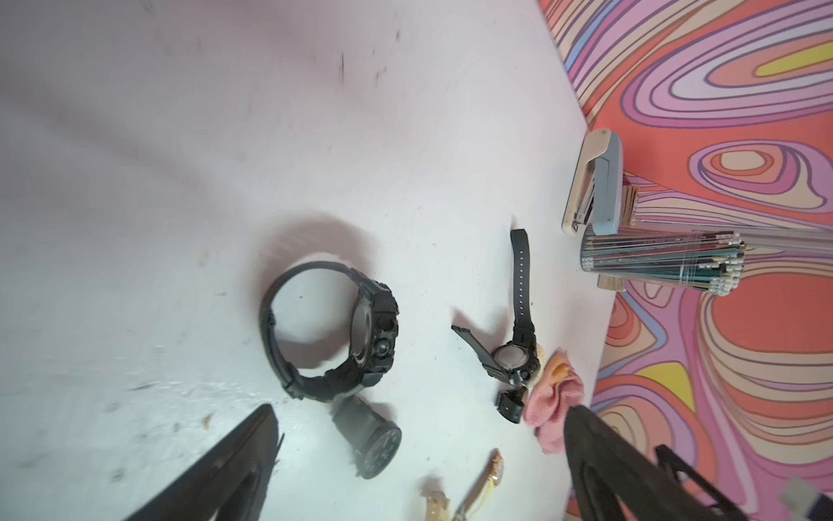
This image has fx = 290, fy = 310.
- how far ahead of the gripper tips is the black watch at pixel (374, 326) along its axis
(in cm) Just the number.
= 6.4
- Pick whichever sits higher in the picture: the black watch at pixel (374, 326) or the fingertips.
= the black watch at pixel (374, 326)
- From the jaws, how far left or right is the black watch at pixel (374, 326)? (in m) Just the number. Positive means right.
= -0.024
